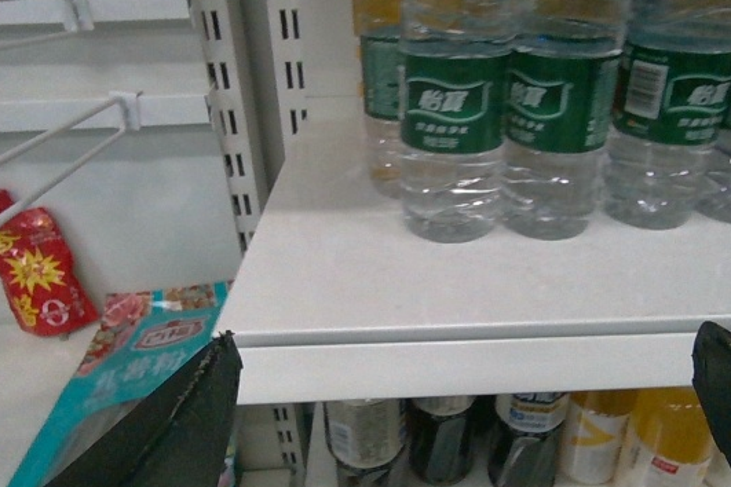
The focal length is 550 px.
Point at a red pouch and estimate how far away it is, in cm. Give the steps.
Pixel: (28, 268)
Opposite edges: (5, 291), (71, 260)
Size in the image = √((71 − 5)² + (291 − 260)²) = 73 px
Actual size ≈ 8.4 cm
Depth = focal length × actual size ÷ size in the image = 550 × 8.4 ÷ 73 = 63.3 cm
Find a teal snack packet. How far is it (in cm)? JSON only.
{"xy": [138, 358], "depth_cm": 55.1}
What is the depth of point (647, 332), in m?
0.286
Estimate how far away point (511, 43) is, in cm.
30.2
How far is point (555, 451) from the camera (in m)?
0.484
